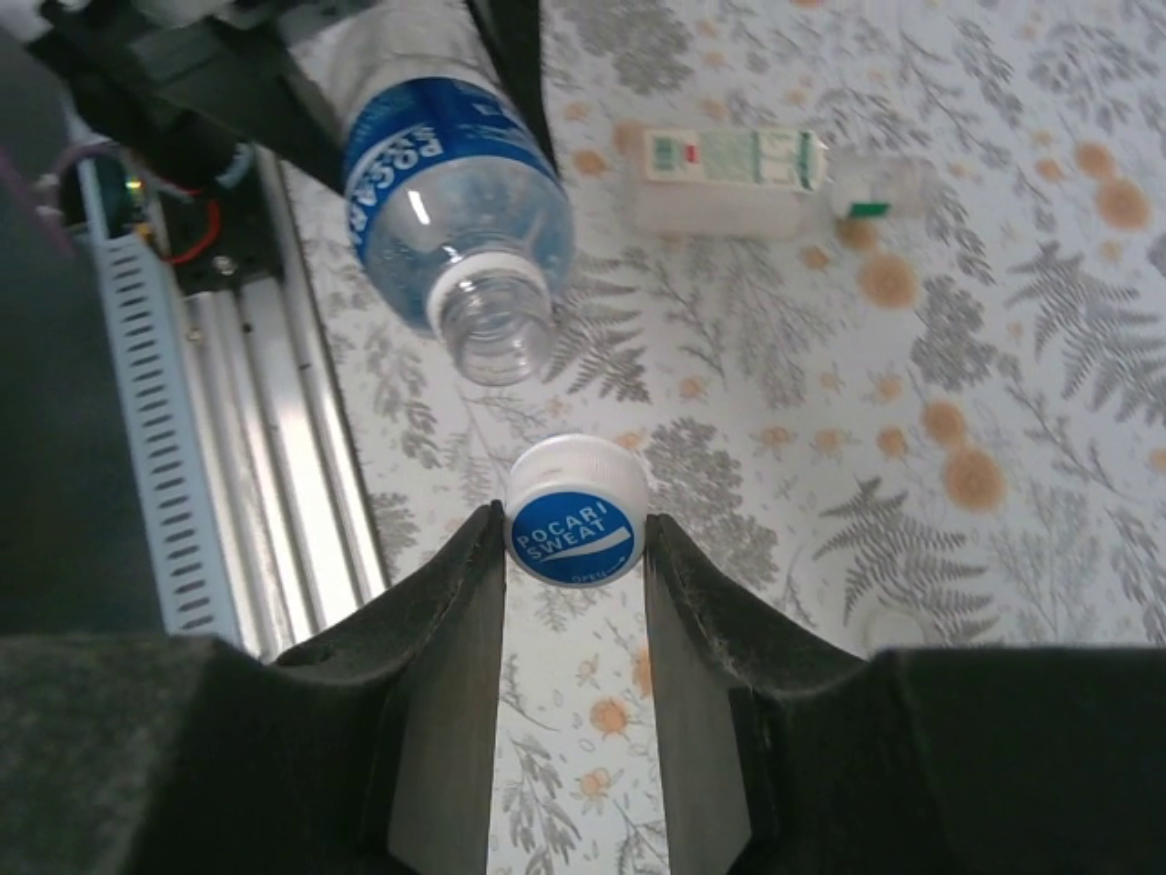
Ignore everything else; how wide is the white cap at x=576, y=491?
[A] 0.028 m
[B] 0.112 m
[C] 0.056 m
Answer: [A]
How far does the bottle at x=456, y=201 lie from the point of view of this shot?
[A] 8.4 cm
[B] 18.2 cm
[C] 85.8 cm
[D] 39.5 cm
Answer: [B]
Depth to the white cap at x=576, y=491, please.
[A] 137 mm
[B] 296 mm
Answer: [A]
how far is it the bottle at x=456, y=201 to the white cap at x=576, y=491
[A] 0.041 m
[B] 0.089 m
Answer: [B]
